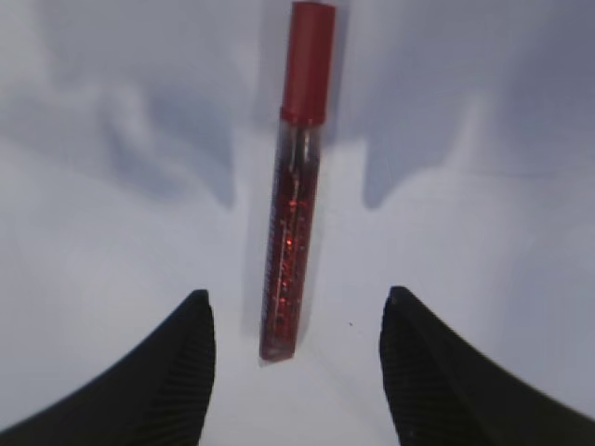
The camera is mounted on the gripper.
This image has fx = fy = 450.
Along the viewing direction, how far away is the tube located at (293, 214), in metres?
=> 0.149
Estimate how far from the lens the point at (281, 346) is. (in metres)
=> 0.174
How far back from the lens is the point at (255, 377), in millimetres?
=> 198
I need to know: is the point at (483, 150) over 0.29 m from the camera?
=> No.
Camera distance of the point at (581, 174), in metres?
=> 0.149
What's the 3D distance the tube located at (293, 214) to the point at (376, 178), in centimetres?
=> 3.1
